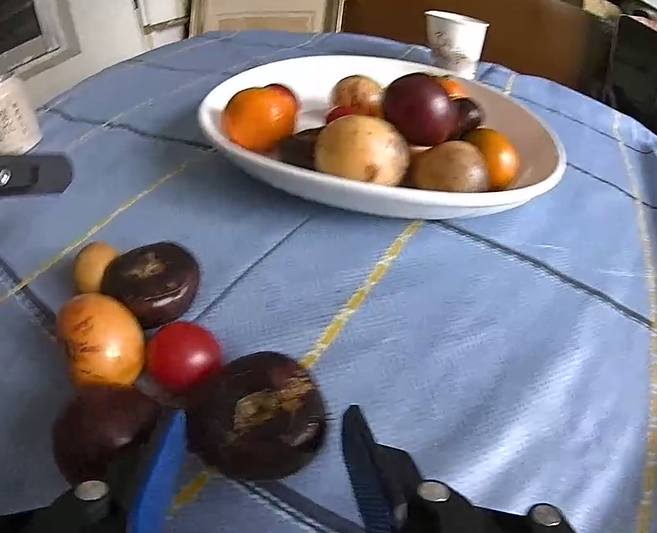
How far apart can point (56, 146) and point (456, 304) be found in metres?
0.375

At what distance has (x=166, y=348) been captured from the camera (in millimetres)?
127

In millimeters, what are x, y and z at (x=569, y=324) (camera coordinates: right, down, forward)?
(121, 24, 170)

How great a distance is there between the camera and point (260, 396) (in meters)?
0.115

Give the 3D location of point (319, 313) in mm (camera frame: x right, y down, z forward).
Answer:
(-4, 20, 168)

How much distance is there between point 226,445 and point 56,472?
0.229 feet

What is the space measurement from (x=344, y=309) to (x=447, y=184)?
8.0cm

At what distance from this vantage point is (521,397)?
141 millimetres

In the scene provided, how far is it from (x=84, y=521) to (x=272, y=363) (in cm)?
7.9

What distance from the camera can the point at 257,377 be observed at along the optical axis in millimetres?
120

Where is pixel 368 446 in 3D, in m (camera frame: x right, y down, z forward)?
(0.012, 0.046, 0.096)

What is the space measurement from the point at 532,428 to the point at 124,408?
14.5cm

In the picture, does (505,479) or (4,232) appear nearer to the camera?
(505,479)

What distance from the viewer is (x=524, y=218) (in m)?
0.229

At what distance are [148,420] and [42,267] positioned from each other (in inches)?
5.86

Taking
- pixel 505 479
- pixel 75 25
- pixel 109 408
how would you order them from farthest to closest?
1. pixel 75 25
2. pixel 505 479
3. pixel 109 408

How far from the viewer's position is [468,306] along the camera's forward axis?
0.573ft

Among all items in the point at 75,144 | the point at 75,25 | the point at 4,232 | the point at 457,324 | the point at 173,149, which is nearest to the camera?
the point at 457,324

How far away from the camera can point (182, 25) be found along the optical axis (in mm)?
1385

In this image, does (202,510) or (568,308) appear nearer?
(202,510)

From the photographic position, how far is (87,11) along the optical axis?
1012mm

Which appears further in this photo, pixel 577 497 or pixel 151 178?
pixel 151 178

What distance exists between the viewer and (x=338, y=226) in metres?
0.210
